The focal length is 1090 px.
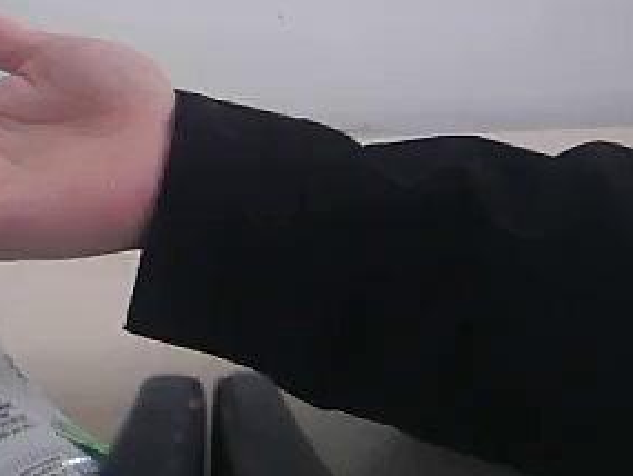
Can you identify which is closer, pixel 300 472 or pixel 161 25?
pixel 300 472

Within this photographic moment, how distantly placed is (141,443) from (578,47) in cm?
64.4

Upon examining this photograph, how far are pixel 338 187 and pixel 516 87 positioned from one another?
16.62 inches

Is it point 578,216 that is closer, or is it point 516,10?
point 578,216

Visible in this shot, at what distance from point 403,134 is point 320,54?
0.081 metres

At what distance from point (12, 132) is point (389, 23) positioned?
1.278 ft

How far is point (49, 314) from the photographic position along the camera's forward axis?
1.667ft

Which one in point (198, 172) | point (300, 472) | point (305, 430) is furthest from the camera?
point (305, 430)

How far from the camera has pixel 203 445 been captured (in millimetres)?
102

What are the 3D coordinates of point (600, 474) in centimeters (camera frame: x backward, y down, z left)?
(-33.8, 6.8, -8.2)

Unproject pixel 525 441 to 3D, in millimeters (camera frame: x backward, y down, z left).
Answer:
(-331, 58, -59)

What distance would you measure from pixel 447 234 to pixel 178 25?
0.375 metres

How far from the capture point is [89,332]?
49.6 centimetres

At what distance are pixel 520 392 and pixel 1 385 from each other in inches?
6.24

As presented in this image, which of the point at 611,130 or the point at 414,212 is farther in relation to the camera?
the point at 611,130

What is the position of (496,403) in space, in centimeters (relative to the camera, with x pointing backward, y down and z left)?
(-32.3, 4.6, -5.0)

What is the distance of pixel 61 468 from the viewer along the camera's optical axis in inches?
12.06

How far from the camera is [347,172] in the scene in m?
0.320

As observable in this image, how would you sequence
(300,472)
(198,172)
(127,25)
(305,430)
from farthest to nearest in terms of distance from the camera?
1. (127,25)
2. (305,430)
3. (198,172)
4. (300,472)

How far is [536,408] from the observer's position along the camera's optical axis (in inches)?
12.69

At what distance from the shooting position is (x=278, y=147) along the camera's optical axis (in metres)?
0.321

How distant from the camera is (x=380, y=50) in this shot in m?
0.679

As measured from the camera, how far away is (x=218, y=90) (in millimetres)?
679
